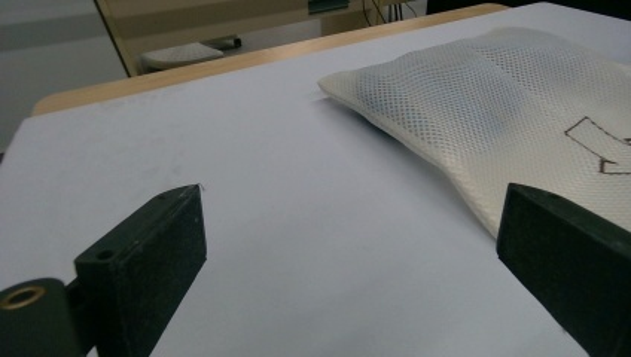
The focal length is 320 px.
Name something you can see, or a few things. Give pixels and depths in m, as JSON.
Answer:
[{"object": "bag", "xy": [505, 112], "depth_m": 0.257}]

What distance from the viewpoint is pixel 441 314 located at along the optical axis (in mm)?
164

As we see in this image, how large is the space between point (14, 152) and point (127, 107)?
100mm

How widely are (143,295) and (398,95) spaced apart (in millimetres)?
231

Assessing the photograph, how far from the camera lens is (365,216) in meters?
0.213

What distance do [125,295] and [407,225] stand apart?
0.570 ft

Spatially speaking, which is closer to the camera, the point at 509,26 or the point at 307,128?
the point at 307,128

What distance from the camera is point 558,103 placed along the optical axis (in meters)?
0.274

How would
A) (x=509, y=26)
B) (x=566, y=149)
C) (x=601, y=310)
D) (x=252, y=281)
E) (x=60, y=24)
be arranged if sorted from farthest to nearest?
1. (x=60, y=24)
2. (x=509, y=26)
3. (x=566, y=149)
4. (x=252, y=281)
5. (x=601, y=310)

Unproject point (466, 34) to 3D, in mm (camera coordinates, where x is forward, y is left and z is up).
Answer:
(447, -210, 200)

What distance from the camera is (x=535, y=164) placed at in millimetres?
231

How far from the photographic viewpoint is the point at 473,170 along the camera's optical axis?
21.2cm

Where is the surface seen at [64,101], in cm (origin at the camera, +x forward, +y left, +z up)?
(38.2, 30.0, 9.2)

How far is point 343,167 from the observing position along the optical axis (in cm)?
25.1

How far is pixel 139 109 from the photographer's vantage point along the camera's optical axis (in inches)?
12.98

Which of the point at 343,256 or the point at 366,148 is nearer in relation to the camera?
the point at 343,256

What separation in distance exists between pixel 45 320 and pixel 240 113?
281mm

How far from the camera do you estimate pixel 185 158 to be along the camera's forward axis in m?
0.268
